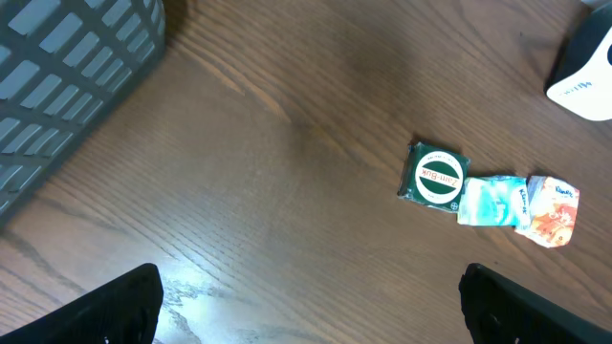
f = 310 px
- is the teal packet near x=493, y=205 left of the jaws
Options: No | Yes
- No
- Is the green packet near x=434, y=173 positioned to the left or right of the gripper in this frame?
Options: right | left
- right
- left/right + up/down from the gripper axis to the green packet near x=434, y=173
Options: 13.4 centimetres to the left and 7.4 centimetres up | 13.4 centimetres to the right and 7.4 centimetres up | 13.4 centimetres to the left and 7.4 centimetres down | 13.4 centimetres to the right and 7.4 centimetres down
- 13.4 centimetres to the right and 7.4 centimetres down
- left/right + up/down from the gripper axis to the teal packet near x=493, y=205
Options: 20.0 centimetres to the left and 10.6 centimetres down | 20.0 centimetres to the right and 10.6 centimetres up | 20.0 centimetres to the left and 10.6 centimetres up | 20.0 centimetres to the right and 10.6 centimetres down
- 20.0 centimetres to the right and 10.6 centimetres down
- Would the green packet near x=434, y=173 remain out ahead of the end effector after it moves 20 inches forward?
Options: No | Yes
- No
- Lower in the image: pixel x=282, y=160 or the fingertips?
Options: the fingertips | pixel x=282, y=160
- the fingertips
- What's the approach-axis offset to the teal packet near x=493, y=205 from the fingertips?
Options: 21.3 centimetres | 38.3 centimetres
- 21.3 centimetres
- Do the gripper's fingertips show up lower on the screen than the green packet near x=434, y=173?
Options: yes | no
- yes
